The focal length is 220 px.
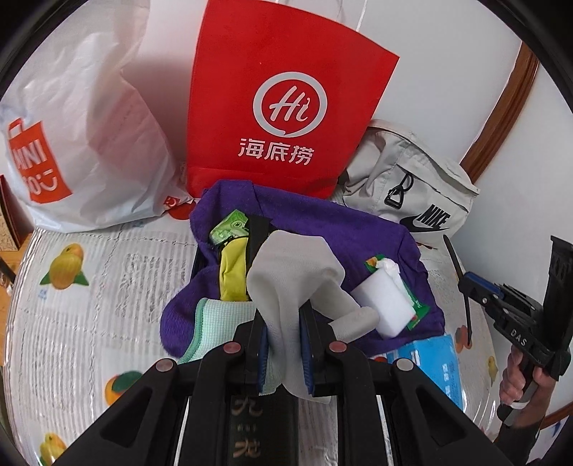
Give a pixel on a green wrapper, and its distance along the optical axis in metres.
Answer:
[229,227], 0.243 metres

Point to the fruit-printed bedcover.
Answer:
[89,286]

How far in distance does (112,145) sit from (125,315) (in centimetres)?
16.8

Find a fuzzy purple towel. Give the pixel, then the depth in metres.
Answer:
[322,229], 0.330 metres

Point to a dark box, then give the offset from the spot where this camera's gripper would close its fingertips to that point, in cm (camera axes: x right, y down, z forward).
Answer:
[250,430], offset (-2.2, 8.7, -2.1)

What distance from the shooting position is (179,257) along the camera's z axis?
0.239 meters

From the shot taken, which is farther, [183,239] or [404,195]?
[404,195]

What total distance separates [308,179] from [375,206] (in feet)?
0.415

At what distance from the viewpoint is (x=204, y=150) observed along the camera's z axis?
24.4 centimetres

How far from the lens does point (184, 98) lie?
248 mm

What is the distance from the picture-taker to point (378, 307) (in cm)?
24.2

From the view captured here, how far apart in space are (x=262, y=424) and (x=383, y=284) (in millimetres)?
213

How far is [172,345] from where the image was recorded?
0.153 m

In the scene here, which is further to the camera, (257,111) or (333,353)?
(257,111)

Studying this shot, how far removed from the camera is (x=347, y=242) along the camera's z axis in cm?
33.1

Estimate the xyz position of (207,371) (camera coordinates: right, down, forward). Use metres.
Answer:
(-0.026, 0.041, 0.063)

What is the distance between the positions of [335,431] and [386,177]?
1.189 ft

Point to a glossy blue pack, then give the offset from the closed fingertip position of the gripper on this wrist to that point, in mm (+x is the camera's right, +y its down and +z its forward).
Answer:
(433, 362), offset (173, 95, 53)

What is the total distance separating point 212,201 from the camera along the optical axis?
9.99 inches

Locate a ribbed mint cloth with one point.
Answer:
(218, 315)

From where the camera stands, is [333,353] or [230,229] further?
[230,229]

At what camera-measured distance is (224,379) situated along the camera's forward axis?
61 mm

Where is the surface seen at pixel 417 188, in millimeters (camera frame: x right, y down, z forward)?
(224, -102, 309)
